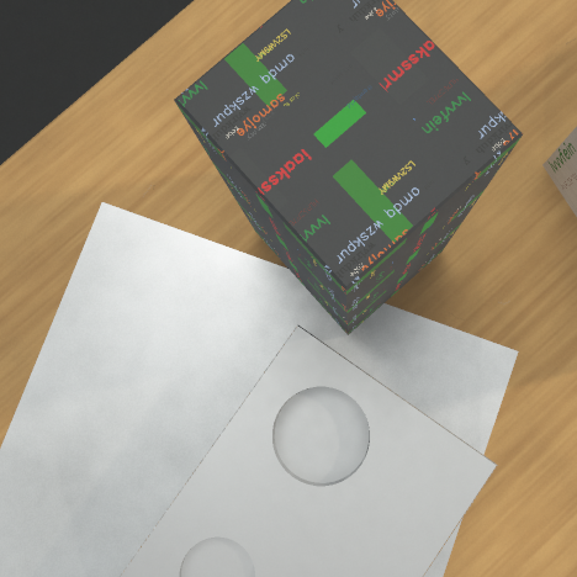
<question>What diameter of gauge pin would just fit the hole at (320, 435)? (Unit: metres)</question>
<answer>about 0.043 m</answer>
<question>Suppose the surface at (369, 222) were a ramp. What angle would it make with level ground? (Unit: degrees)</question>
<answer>about 0°</answer>
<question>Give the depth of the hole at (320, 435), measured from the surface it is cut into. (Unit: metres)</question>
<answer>about 0.010 m</answer>
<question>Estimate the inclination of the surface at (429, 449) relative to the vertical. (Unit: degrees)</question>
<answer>about 90°</answer>
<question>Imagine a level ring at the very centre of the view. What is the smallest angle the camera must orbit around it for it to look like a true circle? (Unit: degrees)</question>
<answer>about 9°</answer>
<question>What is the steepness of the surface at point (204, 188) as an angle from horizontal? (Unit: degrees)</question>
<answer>about 0°</answer>
